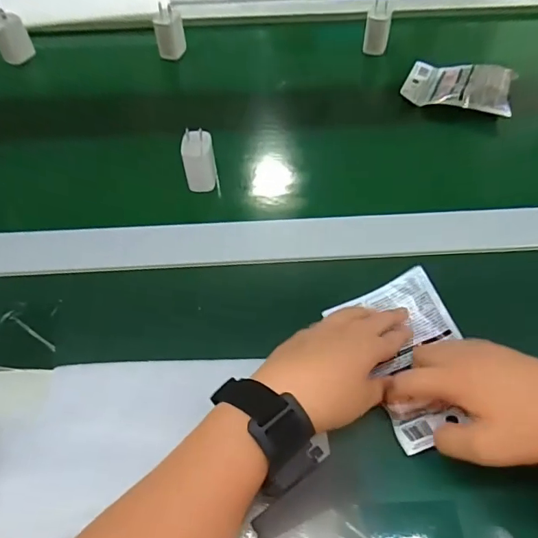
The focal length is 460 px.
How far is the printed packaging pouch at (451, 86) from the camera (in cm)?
58.0
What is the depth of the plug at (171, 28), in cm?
62.7
